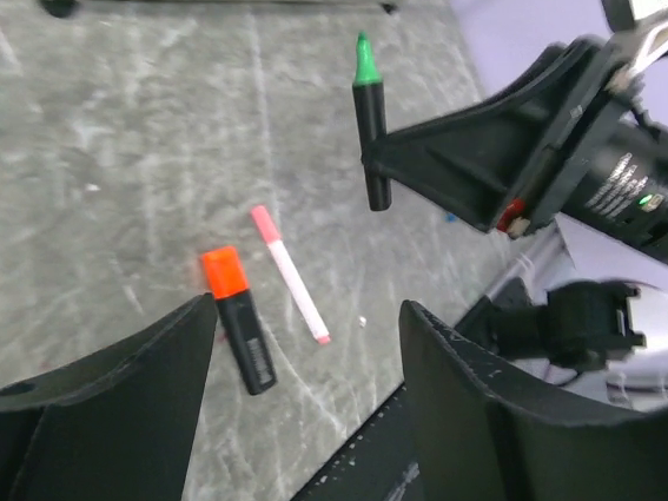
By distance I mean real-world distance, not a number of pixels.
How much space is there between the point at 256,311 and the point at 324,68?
0.255m

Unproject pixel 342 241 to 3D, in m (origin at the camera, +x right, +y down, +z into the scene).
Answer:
(0.007, -0.009, 0.423)

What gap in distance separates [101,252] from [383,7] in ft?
1.468

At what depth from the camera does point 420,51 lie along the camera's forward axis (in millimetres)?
589

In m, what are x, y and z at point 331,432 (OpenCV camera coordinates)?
(-0.002, 0.147, 0.371)

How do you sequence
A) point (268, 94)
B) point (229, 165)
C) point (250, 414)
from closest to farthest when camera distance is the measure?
point (250, 414) < point (229, 165) < point (268, 94)

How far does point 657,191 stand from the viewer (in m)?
0.228

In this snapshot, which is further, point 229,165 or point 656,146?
point 229,165

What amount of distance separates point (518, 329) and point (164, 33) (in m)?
0.448

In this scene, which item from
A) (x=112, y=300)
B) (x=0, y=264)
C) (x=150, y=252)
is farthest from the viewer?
(x=150, y=252)

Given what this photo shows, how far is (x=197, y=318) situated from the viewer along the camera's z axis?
0.420ft

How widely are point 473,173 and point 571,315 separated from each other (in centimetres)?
29.0

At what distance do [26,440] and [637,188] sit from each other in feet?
0.858

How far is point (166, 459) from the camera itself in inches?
4.14

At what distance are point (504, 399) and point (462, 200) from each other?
0.190 metres

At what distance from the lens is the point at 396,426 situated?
0.416m

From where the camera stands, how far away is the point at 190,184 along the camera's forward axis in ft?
1.088

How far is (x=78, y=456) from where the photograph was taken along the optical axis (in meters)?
0.068

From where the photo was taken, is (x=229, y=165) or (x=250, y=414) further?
(x=229, y=165)

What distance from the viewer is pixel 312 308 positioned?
37.1 centimetres

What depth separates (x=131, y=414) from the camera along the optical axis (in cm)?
8.6

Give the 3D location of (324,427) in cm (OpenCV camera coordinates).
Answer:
(-0.8, 14.1, 36.7)
